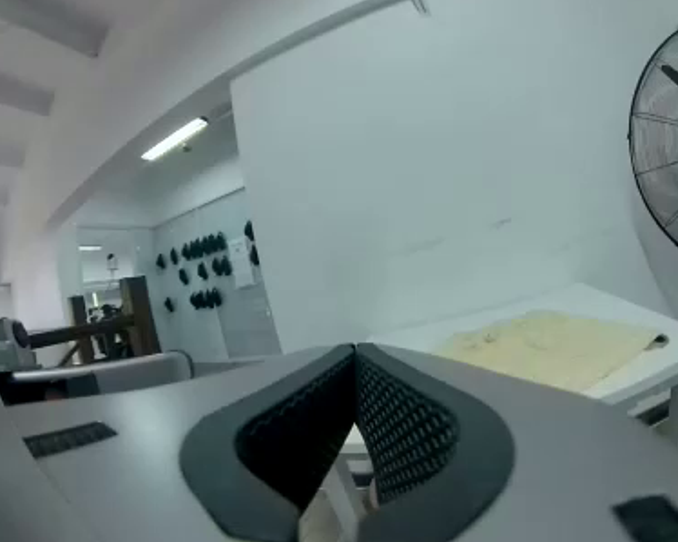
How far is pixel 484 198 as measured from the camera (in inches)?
34.84

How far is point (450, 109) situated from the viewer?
0.873 metres

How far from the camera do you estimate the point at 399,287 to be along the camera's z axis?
104.3 centimetres

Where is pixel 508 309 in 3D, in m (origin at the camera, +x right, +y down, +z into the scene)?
(0.586, 0.155, 0.874)

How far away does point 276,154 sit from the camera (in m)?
1.164

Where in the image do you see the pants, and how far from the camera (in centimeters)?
[557,343], 52.7 centimeters

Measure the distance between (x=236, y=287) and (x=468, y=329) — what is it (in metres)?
3.564

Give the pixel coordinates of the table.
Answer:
(677, 352)

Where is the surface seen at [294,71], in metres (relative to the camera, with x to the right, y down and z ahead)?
(-0.231, -0.934, 1.075)

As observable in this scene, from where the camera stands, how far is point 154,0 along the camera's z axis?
135.0 centimetres

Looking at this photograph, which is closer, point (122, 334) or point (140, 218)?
point (122, 334)

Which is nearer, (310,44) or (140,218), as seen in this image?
(310,44)

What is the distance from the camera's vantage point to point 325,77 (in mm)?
1026

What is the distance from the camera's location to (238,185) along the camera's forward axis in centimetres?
335.8

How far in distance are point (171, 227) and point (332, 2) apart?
14.178 feet

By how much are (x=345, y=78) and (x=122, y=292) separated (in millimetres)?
2081

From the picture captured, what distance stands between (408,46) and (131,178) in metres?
4.684

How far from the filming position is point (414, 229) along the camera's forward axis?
3.261ft

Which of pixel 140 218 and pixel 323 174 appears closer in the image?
pixel 323 174
